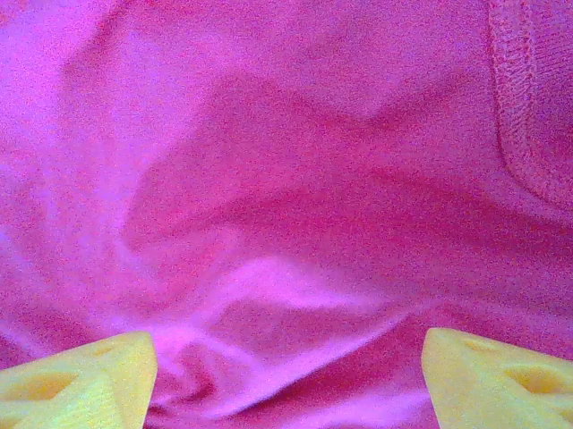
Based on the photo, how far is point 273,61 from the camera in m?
0.148

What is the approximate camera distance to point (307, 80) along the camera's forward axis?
14.2cm

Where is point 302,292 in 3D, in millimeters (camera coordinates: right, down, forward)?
(9, 35, 159)

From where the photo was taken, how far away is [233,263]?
6.89 inches

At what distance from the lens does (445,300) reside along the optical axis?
132 millimetres

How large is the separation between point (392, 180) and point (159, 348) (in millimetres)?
165

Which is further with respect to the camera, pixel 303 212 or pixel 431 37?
pixel 303 212

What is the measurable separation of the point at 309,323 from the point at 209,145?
0.098 meters

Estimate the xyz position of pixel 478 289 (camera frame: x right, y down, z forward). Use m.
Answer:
(0.071, 0.027, 0.126)

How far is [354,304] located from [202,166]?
9.7 cm

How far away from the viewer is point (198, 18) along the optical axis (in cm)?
16.1

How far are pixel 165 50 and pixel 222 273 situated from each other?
0.379 ft

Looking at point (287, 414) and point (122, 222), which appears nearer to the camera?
point (287, 414)

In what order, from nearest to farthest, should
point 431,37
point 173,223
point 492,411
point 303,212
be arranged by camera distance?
point 492,411, point 431,37, point 303,212, point 173,223

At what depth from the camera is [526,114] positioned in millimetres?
110

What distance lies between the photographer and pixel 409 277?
0.137 meters

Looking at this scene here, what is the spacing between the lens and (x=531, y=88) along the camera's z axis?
0.357 feet

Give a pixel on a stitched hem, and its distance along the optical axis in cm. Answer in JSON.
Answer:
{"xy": [515, 99], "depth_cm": 11.1}
